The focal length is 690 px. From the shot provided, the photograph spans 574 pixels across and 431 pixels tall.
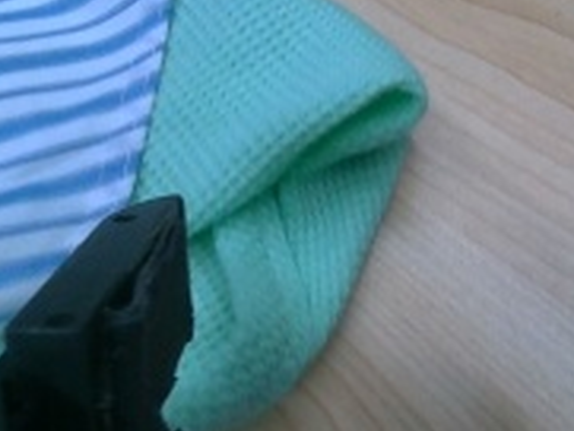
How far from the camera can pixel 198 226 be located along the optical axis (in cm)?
13.6

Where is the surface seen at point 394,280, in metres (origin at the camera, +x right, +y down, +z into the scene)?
(0.022, 0.013, 0.140)

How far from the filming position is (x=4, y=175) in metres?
0.139

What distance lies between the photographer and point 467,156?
15.2cm

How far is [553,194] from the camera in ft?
0.477

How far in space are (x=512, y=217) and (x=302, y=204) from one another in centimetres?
4.5

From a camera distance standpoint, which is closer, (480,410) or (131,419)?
(131,419)

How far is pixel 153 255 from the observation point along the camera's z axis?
8.5cm

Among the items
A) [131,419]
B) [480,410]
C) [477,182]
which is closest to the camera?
[131,419]

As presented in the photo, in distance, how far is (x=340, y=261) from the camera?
138mm

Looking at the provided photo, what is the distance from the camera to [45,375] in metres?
0.069

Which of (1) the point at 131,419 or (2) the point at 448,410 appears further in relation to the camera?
(2) the point at 448,410

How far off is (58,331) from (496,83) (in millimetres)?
125

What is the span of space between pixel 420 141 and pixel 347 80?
0.031 metres

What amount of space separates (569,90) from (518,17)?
0.025 meters

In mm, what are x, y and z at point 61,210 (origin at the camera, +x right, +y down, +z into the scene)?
(-43, -1, 138)

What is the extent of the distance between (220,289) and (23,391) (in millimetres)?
61

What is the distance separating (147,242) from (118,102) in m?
0.069

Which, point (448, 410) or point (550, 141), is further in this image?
point (550, 141)

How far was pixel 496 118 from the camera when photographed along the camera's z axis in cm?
15.6

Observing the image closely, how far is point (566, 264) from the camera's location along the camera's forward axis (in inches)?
5.42

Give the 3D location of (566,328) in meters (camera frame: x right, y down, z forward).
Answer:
(0.055, 0.022, 0.132)

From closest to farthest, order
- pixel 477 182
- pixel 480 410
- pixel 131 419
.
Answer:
1. pixel 131 419
2. pixel 480 410
3. pixel 477 182
